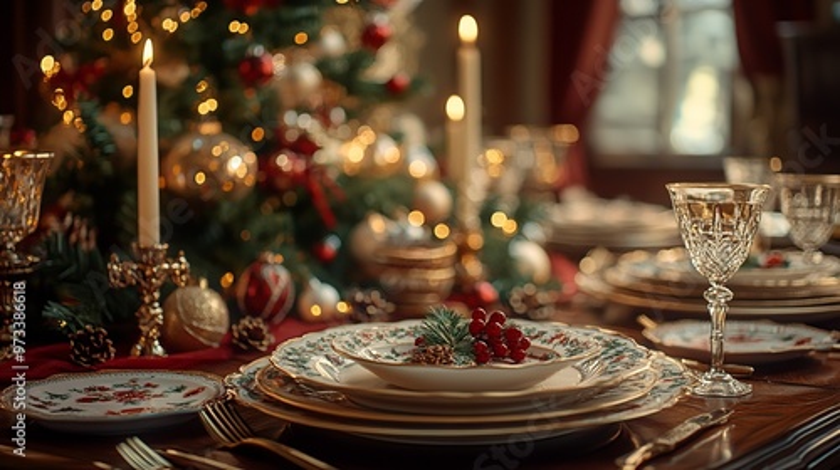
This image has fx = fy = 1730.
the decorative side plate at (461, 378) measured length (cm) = 19
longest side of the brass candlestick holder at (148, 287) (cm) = 9
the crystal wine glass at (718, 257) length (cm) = 16
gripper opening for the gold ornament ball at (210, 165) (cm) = 9
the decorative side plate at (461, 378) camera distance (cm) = 118
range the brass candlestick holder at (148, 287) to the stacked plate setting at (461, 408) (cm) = 41
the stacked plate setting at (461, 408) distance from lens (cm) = 118
